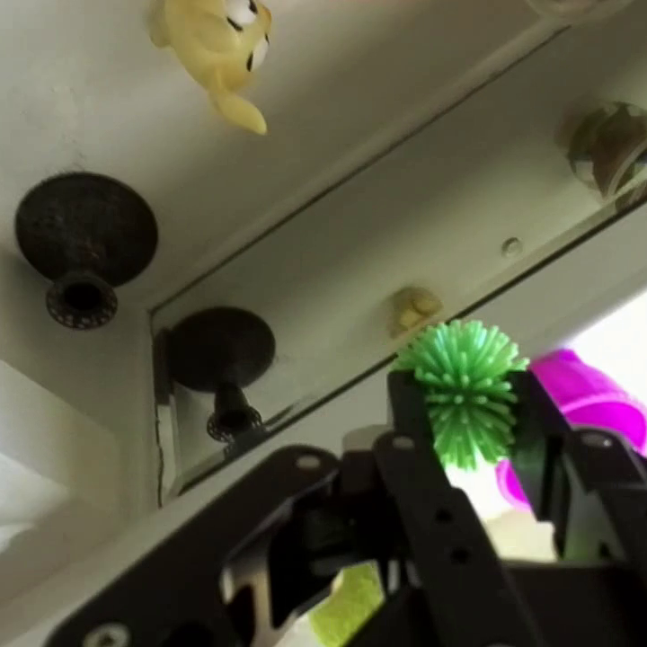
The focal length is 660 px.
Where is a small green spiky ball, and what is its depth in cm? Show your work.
Position in the image: (461, 358)
Opposite edges: (441, 324), (507, 455)
Size in pixels = √((507 − 441)² + (455 − 324)²) = 147 px
Physical size ≈ 3.7 cm
Distance = focal length × physical size / size in pixels = 660 × 3.7 / 147 = 16.6 cm
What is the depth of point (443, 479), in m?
0.108
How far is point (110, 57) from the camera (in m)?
0.413
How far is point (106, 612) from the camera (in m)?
0.086
